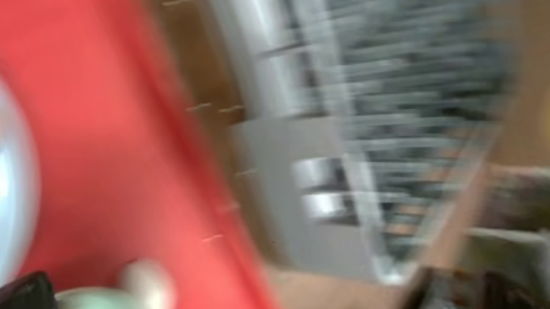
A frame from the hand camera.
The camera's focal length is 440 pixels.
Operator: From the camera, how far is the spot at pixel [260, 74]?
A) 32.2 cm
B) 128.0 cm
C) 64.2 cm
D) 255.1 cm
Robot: A
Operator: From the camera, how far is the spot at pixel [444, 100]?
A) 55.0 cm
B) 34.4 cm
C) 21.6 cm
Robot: A
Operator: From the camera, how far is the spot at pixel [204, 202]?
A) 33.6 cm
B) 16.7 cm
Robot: A
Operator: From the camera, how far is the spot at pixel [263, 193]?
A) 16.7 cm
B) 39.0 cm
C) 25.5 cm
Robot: B
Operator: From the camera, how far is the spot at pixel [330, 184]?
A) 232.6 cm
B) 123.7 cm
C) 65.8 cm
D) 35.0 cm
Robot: D
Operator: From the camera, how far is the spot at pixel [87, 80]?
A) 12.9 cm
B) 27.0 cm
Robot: B
